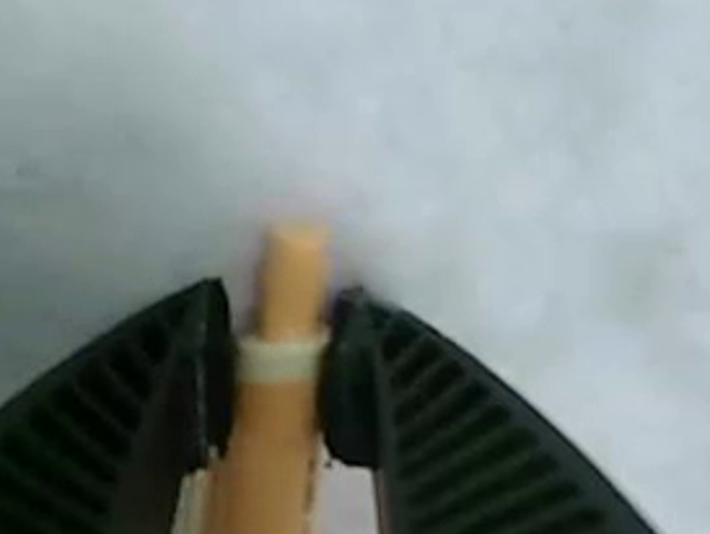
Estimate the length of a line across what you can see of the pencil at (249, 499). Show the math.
Actual span ~ 1.2 cm
Edge pixels: (209, 495), (312, 506)
Apparent span = sqrt((312 - 209)**2 + (506 - 495)**2) = 104 px
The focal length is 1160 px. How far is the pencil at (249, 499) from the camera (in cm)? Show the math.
Distance = focal length * actual span / apparent span = 1160 * 1.2 / 104 = 13.4 cm
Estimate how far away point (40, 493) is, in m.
0.097
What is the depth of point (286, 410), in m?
0.129
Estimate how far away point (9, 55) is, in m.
0.128
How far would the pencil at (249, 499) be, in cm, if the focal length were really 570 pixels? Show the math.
Distance = focal length * actual span / apparent span = 570 * 1.2 / 104 = 6.6 cm
